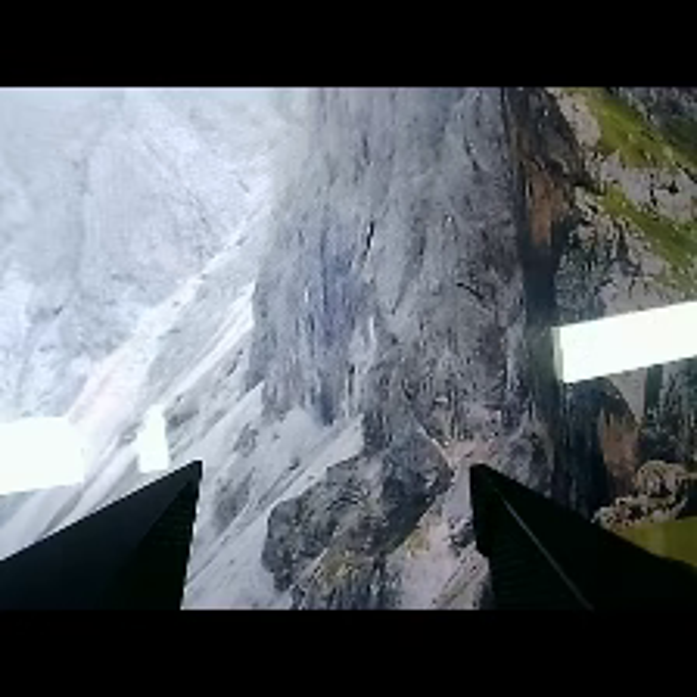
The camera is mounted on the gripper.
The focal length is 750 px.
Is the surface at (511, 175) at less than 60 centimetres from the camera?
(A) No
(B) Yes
B
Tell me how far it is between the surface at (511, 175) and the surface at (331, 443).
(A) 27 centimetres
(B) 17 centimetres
B
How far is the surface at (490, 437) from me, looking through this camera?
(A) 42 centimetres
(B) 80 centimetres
A
